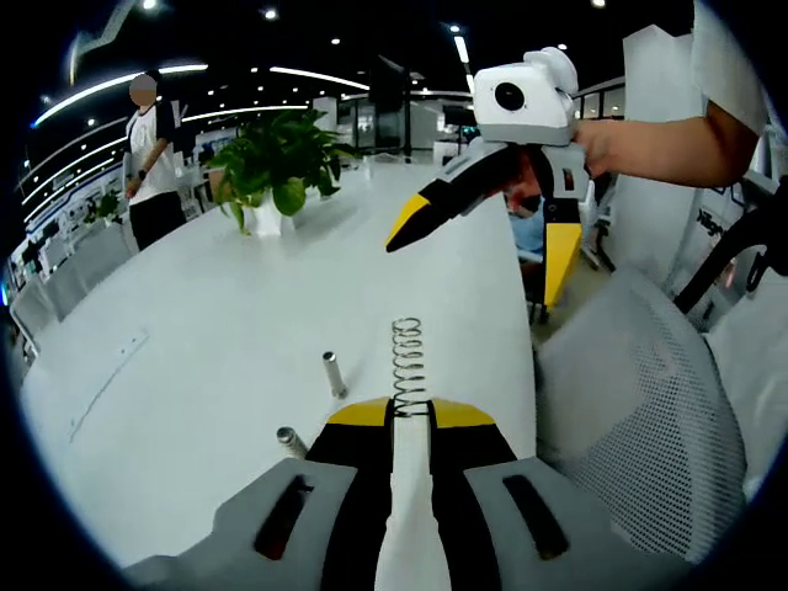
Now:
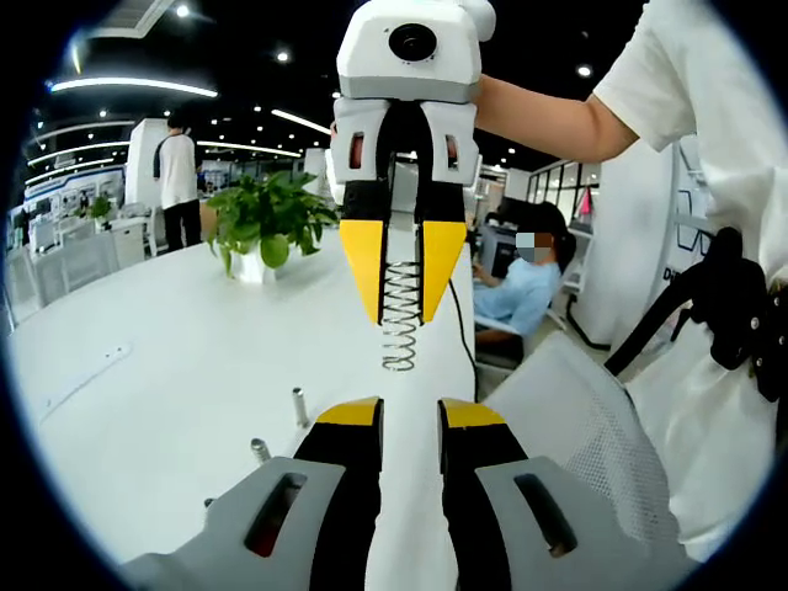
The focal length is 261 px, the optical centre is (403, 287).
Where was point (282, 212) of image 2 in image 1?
[293, 153]
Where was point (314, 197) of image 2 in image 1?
[328, 133]
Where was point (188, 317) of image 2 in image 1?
[204, 285]
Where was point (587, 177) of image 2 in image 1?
[610, 109]
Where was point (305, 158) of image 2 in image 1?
[313, 108]
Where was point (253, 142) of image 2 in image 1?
[255, 103]
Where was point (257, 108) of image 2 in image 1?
[254, 69]
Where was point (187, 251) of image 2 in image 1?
[199, 220]
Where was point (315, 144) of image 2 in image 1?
[322, 93]
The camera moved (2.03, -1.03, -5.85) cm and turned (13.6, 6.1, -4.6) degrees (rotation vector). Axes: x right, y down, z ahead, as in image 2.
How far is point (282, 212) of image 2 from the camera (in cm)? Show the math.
In image 1: (293, 153)
Lens distortion: too large to triangulate
Depth by eye ≈ 53.7 cm
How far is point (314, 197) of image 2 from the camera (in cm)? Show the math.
In image 1: (328, 133)
Lens distortion: too large to triangulate
Depth by eye ≈ 61.4 cm
